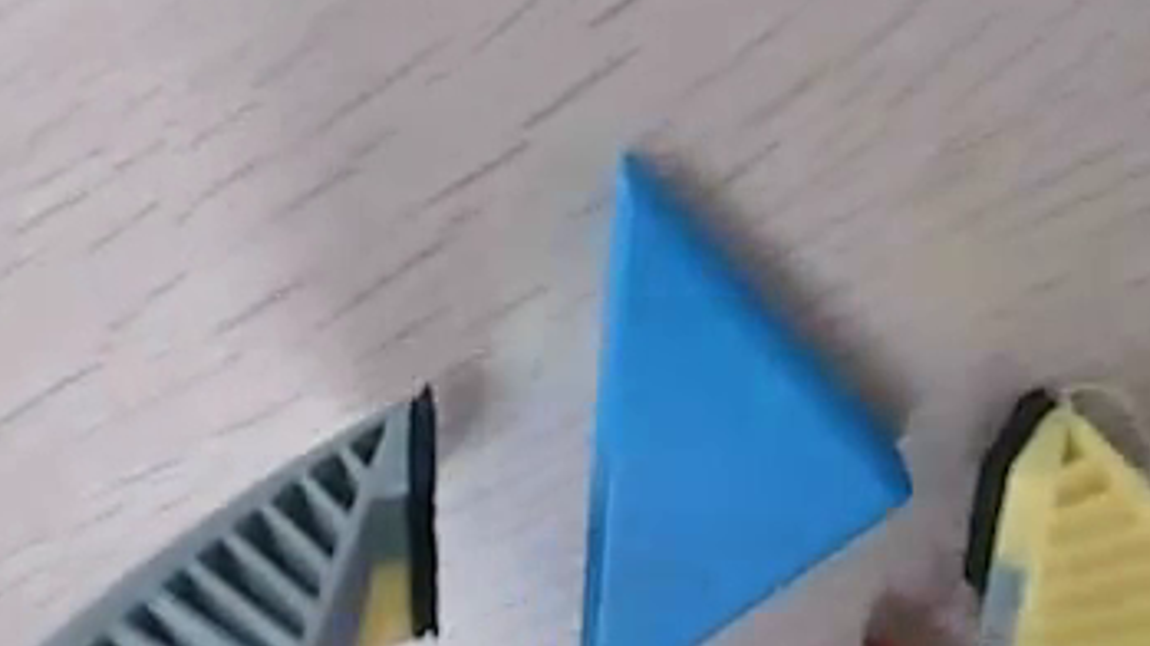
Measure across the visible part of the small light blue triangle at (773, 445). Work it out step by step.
True span ≈ 2.3 cm
Opposite edges: (591, 433), (900, 454)
Span in the image = √((900 − 591)² + (454 − 433)²) = 310 px
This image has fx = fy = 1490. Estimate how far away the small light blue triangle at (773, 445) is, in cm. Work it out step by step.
Distance from the camera = focal length × true span ÷ span in the image = 1490 × 2.3 ÷ 310 = 11.1 cm
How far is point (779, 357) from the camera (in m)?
0.109
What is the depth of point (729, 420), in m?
0.111
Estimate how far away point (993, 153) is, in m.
0.104
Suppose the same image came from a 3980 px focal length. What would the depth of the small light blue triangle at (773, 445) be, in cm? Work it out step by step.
Distance from the camera = focal length × true span ÷ span in the image = 3980 × 2.3 ÷ 310 = 29.5 cm
